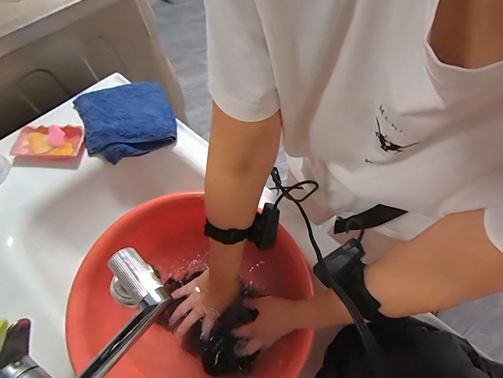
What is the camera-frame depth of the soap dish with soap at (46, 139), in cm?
55.5
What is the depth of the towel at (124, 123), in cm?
59.1
